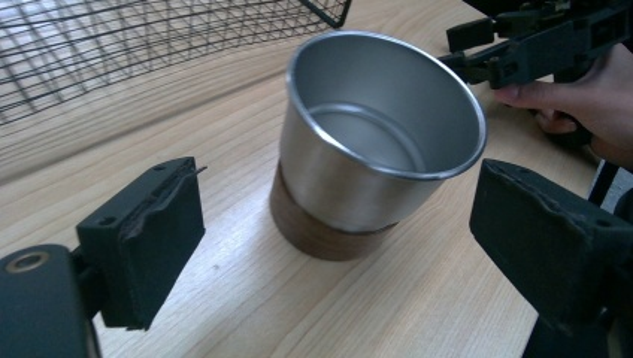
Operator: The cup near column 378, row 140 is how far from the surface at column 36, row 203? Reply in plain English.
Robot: Looks like 16.5 cm.
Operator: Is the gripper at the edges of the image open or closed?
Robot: It is open.
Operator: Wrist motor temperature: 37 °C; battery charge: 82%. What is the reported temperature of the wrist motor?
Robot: The reported temperature of the wrist motor is 37 °C.
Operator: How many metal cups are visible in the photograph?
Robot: There is one metal cup visible.
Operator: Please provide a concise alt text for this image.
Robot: A silver metal cup with a brown base is positioned between the dark jaws of a gripper on a light wooden surface.
